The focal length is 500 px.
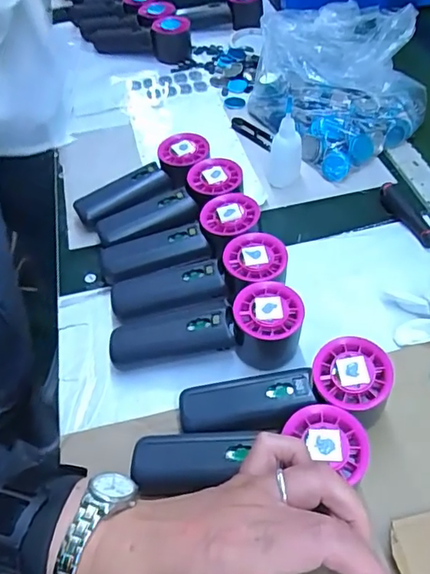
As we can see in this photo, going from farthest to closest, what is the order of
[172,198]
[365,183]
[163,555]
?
[365,183], [172,198], [163,555]

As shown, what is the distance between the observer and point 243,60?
2.470 feet

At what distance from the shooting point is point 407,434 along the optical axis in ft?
1.247

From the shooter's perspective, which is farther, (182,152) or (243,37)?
(243,37)

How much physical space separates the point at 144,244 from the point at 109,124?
0.275m

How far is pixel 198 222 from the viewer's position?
0.481m

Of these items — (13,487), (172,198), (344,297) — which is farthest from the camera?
(172,198)

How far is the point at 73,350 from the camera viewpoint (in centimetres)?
45.4

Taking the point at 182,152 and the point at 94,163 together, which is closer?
the point at 182,152

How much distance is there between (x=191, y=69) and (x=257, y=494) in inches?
25.75

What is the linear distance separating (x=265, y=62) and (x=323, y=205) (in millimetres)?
267

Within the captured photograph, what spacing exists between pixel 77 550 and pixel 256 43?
0.784 metres

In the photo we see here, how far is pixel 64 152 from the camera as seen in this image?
0.640 metres

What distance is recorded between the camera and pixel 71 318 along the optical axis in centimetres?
47.4

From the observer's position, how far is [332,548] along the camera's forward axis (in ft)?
0.784

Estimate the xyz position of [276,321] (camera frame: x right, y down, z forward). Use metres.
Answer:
(0.049, 0.026, 0.396)

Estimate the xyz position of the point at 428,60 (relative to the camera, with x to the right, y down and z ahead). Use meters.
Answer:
(0.388, -0.411, 0.855)

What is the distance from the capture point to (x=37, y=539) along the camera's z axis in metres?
0.285

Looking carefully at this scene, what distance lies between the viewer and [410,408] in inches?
15.52

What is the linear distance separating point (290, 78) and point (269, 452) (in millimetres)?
500

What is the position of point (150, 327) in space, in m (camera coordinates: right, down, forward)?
(-0.052, 0.033, 0.424)

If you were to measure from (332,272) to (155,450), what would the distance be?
23.8 centimetres

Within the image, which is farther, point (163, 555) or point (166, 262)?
point (166, 262)
